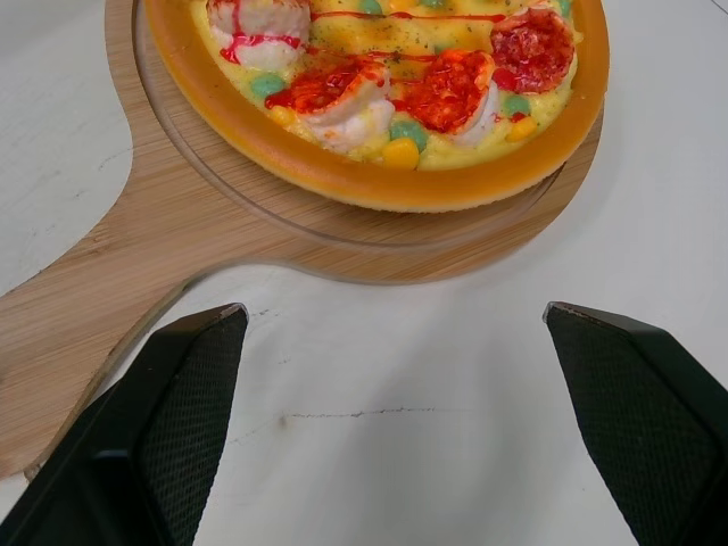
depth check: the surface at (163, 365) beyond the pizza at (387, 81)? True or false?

false

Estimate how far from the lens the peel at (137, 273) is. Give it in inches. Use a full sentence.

The peel at (137, 273) has a depth from the camera of 6 in.

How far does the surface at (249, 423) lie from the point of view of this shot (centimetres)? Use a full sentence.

In this image, the depth of the surface at (249, 423) is roughly 14 cm.

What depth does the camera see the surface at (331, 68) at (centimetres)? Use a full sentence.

The surface at (331, 68) sits 14 cm from the camera.

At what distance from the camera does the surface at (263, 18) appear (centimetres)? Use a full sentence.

The surface at (263, 18) sits 13 cm from the camera.

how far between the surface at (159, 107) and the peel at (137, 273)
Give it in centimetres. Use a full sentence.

Between the surface at (159, 107) and the peel at (137, 273), the distance is 6 cm.

